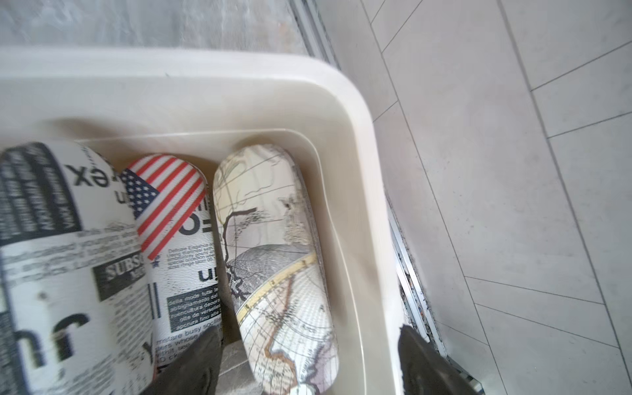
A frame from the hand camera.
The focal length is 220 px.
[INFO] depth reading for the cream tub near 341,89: 124mm
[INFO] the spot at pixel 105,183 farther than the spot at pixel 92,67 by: 21mm
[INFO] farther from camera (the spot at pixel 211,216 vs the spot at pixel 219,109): The spot at pixel 211,216
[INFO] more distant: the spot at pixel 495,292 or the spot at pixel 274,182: The spot at pixel 495,292
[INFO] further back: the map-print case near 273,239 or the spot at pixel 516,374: The spot at pixel 516,374
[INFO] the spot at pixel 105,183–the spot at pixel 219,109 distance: 71mm
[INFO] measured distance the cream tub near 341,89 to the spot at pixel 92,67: 117mm
